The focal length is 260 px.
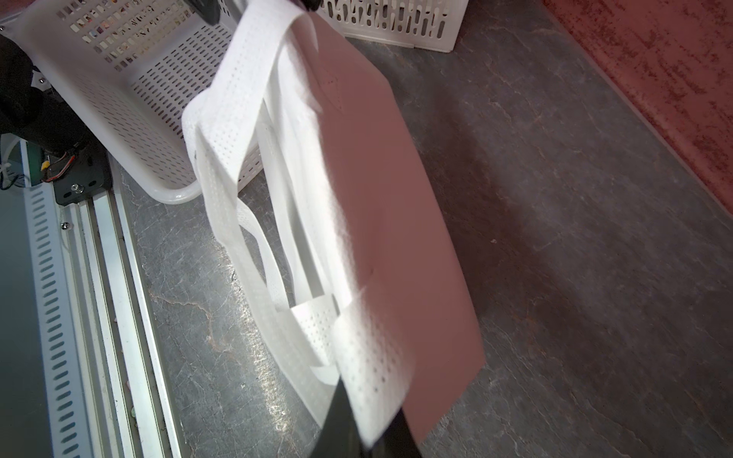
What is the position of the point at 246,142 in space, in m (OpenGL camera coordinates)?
(-0.052, 0.034, -0.116)

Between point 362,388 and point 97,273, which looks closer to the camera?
point 362,388

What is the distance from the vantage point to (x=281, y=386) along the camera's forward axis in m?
0.299

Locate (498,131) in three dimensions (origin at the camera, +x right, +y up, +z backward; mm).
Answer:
(197, 125, -371)

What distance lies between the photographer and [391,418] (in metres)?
0.066

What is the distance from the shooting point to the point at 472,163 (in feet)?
1.181

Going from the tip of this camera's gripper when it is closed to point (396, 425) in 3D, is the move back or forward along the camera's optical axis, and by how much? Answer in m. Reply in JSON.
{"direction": "back", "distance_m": 0.031}

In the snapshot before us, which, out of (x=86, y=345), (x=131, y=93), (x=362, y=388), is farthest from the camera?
(x=131, y=93)

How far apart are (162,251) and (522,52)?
600mm

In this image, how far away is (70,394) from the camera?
302 millimetres

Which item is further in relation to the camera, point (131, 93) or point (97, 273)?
point (131, 93)

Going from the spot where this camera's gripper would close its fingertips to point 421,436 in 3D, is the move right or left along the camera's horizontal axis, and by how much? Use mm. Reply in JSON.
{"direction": "right", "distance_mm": 30}

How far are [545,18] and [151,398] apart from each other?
0.756m

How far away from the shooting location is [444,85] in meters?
0.394

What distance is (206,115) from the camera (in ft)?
0.380

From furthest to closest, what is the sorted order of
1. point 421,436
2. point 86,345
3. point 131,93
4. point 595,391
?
point 131,93
point 86,345
point 595,391
point 421,436

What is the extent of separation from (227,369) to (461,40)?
21.79 inches

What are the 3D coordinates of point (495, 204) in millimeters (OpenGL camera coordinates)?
(179, 25, -344)

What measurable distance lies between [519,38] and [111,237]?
66.9cm

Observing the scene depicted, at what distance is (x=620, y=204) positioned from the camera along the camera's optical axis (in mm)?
337

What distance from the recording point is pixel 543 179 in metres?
0.350

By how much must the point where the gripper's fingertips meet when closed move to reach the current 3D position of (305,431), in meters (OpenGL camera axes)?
(-0.063, -0.165, -0.191)

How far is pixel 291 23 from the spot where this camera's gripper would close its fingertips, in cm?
13.2

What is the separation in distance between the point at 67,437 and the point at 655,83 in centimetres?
86.2

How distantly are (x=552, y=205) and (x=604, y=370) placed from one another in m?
0.187

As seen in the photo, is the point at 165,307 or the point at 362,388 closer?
the point at 362,388

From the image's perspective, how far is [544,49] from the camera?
0.404 m
